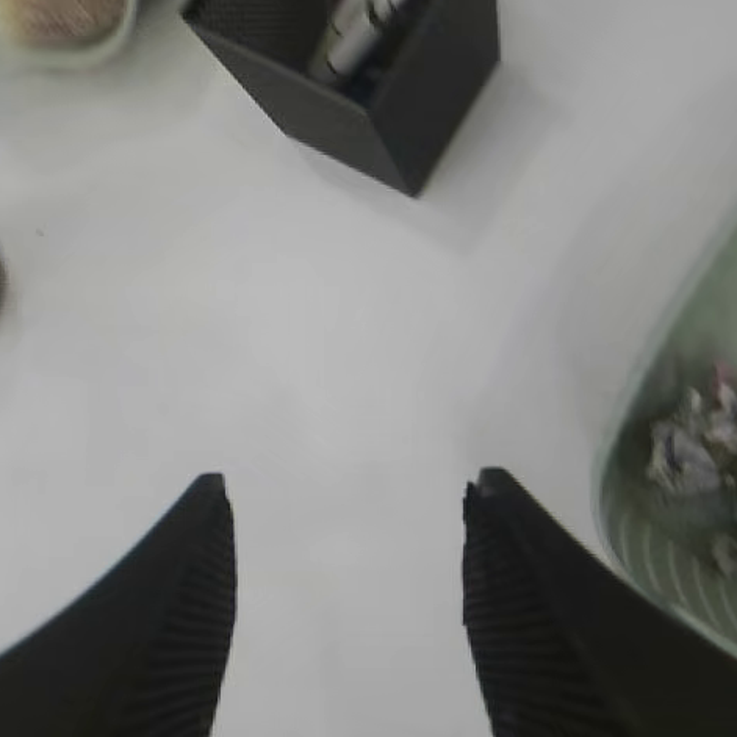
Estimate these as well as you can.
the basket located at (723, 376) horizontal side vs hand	Right
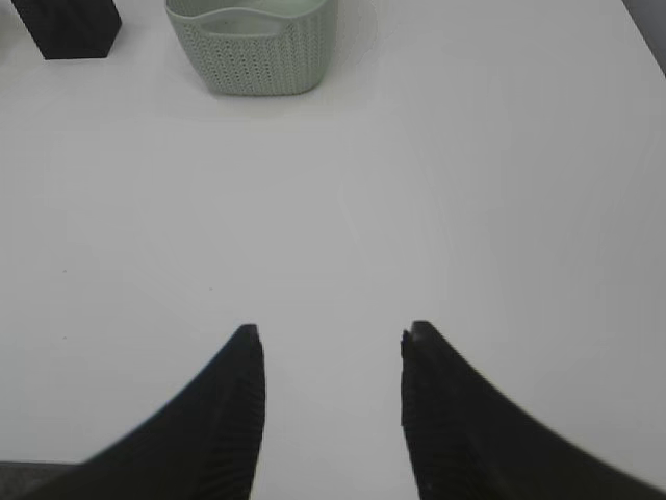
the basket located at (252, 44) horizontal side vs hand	Left
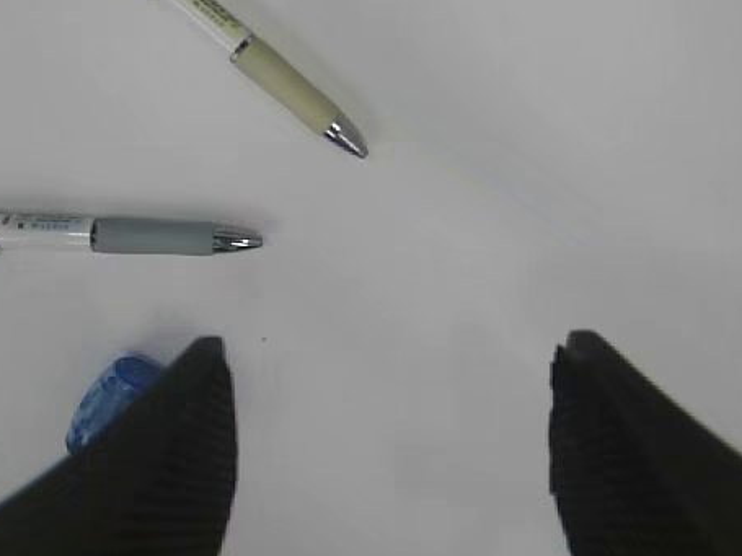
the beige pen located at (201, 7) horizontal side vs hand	Left
